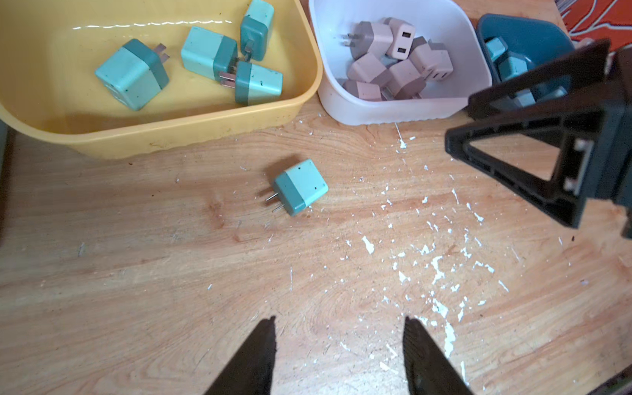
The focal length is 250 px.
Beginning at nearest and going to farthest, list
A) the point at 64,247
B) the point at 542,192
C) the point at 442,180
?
the point at 542,192 < the point at 64,247 < the point at 442,180

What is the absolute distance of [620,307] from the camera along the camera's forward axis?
0.374 metres

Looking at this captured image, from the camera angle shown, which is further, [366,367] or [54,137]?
[366,367]

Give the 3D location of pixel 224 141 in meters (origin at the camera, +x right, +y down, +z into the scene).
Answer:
(-0.096, -0.057, 0.280)

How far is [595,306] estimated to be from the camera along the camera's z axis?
0.360 metres

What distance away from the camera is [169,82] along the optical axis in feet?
0.908

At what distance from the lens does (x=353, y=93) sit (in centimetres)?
28.4

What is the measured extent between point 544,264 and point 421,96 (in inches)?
11.62

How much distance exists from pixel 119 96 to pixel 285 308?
239 millimetres

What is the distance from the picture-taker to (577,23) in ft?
1.906

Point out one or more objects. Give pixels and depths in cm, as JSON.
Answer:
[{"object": "yellow bin", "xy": [189, 139], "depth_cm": 24.7}, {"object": "table", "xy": [125, 281], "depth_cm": 23.2}]

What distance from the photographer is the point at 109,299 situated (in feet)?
0.742

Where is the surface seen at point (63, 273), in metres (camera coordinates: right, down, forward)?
(-0.199, 0.056, 0.223)

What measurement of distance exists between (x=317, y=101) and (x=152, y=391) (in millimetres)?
307

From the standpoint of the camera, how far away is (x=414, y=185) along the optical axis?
1.077 ft

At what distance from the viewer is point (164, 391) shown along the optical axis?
0.221 metres

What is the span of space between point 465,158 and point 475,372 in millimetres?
262

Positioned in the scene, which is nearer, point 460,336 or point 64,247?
point 64,247
